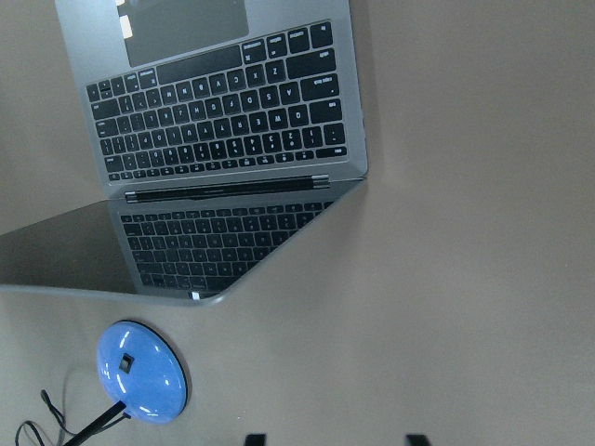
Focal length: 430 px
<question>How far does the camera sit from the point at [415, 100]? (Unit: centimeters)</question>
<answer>31.3 cm</answer>
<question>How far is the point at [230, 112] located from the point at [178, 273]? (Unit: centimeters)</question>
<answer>21.1 cm</answer>
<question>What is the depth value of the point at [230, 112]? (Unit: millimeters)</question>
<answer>375 mm</answer>
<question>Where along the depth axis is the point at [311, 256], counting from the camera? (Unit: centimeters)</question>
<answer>38.8 cm</answer>
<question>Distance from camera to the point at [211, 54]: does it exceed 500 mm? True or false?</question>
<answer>false</answer>
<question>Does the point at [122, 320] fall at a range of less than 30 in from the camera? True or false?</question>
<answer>true</answer>
